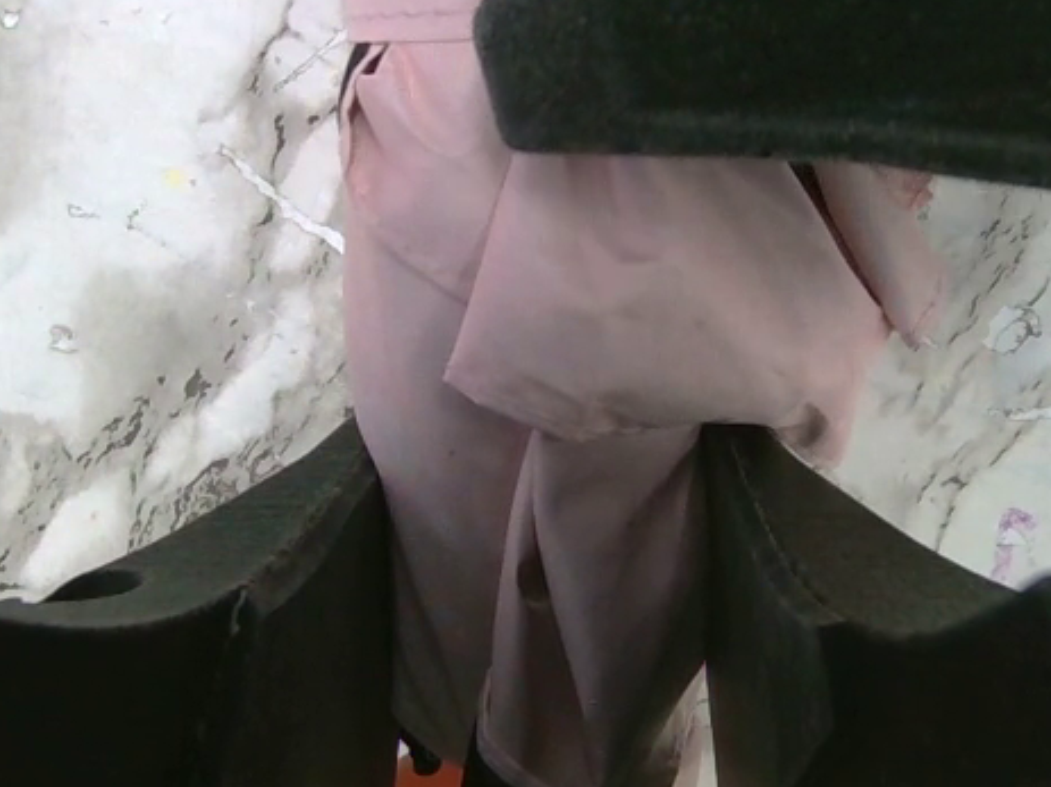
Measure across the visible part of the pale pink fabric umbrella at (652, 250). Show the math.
Actual size ≈ 6.1 cm
Edge pixels: (348, 266), (919, 237)
Size in pixels = √((919 - 348)² + (266 - 237)²) = 572 px
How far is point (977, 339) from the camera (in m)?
0.154
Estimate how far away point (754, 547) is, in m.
0.084
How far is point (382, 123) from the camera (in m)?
0.094
